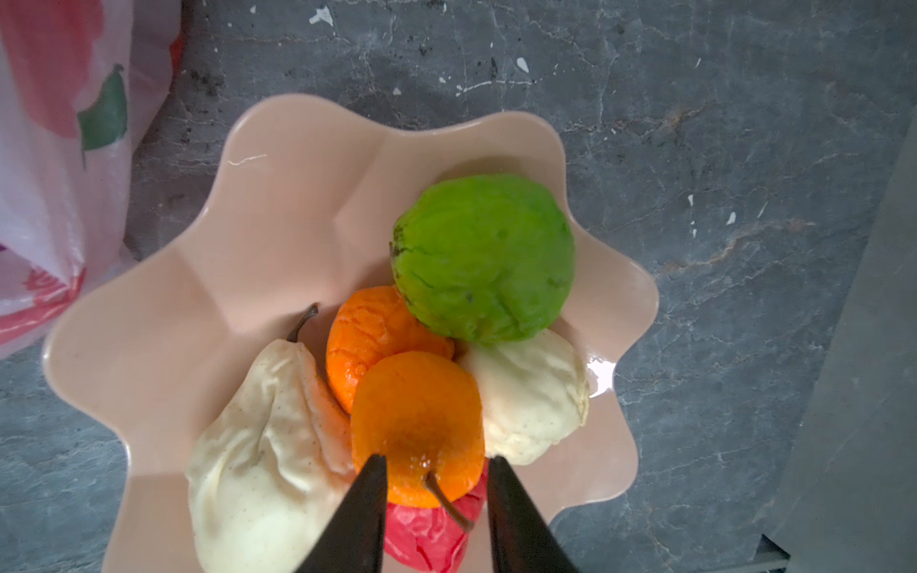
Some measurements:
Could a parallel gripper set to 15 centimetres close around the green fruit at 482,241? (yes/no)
yes

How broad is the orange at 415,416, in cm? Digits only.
4.7

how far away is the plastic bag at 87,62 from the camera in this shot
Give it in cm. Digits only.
9.5

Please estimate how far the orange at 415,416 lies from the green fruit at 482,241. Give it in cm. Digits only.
5.9

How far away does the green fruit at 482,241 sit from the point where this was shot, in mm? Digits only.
106

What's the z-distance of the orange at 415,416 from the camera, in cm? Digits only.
10.8

